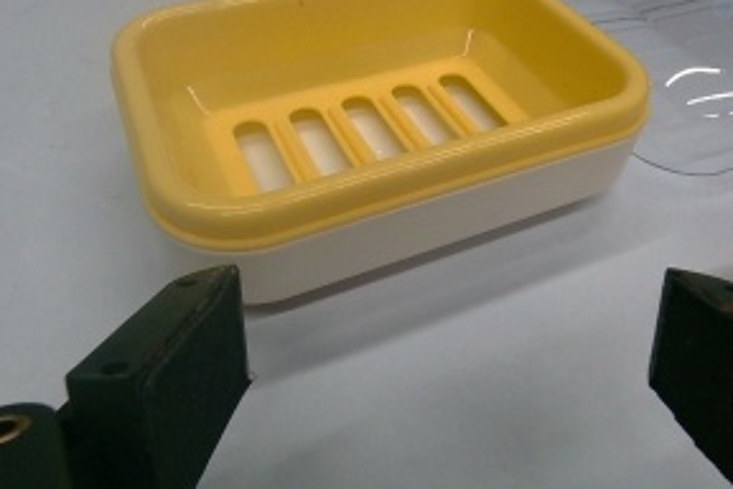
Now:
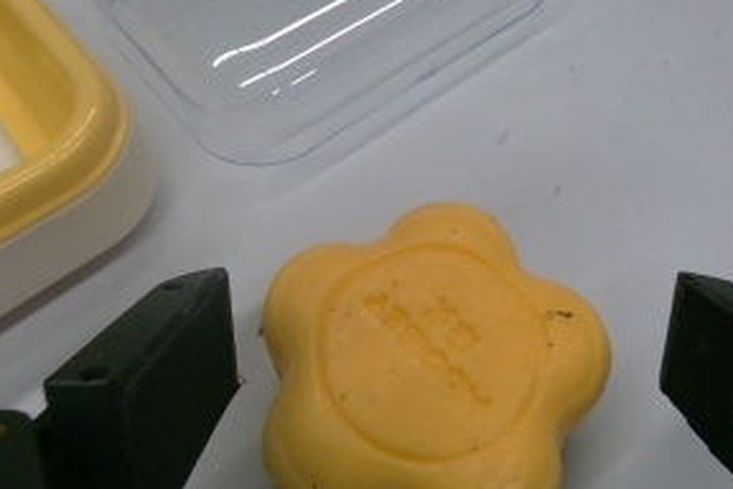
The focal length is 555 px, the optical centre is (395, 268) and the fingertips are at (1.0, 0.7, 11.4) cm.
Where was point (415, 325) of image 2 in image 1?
out of view
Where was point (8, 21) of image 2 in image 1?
[521, 25]
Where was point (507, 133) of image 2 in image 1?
out of view
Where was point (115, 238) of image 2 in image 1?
[583, 194]
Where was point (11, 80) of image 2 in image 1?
[491, 71]
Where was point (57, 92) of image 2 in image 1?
[565, 77]
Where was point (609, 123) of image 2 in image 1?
out of view
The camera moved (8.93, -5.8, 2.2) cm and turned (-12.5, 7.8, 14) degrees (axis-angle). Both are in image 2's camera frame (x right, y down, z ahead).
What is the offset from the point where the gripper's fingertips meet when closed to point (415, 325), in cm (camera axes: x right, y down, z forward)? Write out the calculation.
Same point in image 1: out of view, so can't triangulate
Depth ~ 9.3 cm
Right of the camera = (x - centre x) * depth / focal length = (415 - 395) * 9.3 / 555 = 0.3 cm
Down from the camera = (y - centre y) * depth / focal length = (325 - 268) * 9.3 / 555 = 1.0 cm
From the fingertips = (right, down, depth) - fingertips = (0.3, 1.0, 9.3) - (1.0, 0.7, 11.4) = (-0.7, 0.3, -2.1) cm
Between the fingers? yes
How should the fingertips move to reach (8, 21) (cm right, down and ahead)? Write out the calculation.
Same point in image 1: (521, 25)
Lens distortion: small
With the camera's turn undone = (521, 25) rotated by (12.5, -7.8, -14) degrees = (370, -149)
Parallax in x = 370 - 8 = 362 px
Pixels from centre = 370 - 395 = -25 px
Depth = (focal length * move right - pixels from centre * move ahead) / parallax = (555 * 8.93 - (-25) * 2.2) / 362 = (4956.15 - (-55)) / 362 = 5011.15 / 362 = 13.8 cm
Right of the camera ~ -9.7 cm
Down from the camera ~ -6.3 cm
From the fingertips = (right, down, depth) - fingertips = (-9.7, -6.3, 13.8) - (1.0, 0.7, 11.4) = (-10.7, -7.0, 2.4) cm
Between the fingers? no
